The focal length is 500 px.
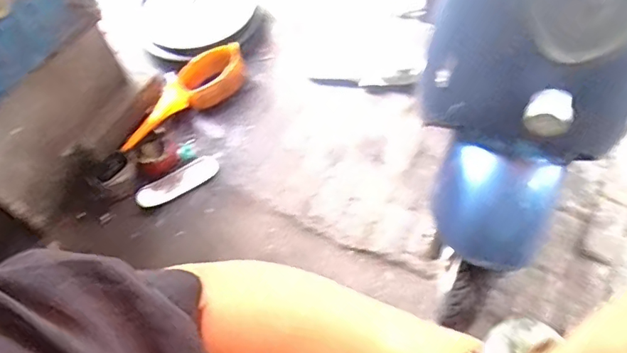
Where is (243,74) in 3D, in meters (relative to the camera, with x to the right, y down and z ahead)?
(-0.225, -0.328, 1.619)

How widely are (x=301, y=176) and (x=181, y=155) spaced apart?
1.202 ft

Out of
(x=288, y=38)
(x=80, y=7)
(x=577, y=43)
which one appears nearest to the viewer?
(x=577, y=43)

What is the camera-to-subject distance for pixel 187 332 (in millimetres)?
207

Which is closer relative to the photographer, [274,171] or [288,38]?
[274,171]

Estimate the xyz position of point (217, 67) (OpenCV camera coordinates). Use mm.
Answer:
(-300, -340, 1583)

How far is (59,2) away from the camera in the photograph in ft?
3.633

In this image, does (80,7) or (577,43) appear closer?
(577,43)

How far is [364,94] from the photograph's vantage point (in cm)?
162.5

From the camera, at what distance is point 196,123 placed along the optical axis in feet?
5.143

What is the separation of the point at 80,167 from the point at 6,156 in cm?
20.9

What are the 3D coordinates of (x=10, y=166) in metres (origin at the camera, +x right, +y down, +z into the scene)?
(-0.734, -0.025, 1.221)

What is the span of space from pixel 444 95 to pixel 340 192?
630 millimetres

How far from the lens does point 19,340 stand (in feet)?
0.562

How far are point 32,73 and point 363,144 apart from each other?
2.956 ft

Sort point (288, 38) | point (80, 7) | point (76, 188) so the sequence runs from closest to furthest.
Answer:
1. point (80, 7)
2. point (76, 188)
3. point (288, 38)

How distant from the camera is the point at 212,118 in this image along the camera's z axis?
62.40 inches

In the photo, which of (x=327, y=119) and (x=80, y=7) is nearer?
(x=80, y=7)

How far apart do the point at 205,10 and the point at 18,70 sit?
778mm

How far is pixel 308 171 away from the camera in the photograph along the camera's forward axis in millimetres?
1541

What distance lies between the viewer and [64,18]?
44.27 inches

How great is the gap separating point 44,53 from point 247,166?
632mm

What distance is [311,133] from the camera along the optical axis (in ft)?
5.199
